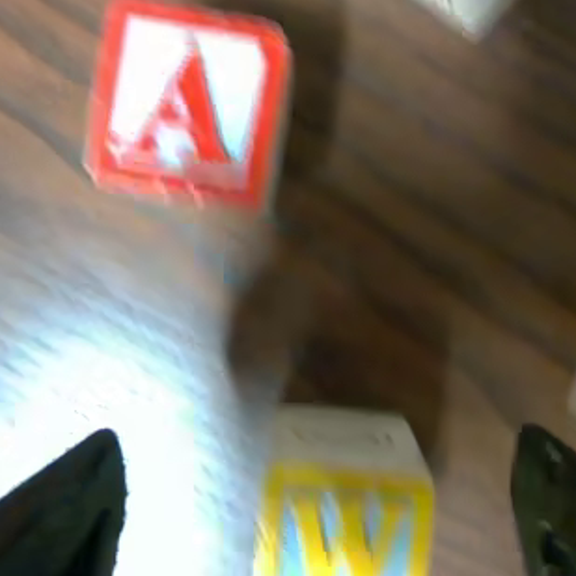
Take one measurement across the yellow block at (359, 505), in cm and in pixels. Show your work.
Real size ~ 3.0 cm
Edges: (262, 499), (433, 511)
Apparent size = sqrt((433 - 262)**2 + (511 - 499)**2) = 171 px
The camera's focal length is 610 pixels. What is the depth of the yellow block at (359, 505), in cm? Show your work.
Distance from the camera = focal length * real size / apparent size = 610 * 3.0 / 171 = 10.7 cm
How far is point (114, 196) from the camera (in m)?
0.130
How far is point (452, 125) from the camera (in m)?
0.130
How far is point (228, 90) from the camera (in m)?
0.098
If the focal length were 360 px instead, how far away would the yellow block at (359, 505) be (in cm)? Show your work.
Distance from the camera = focal length * real size / apparent size = 360 * 3.0 / 171 = 6.3 cm
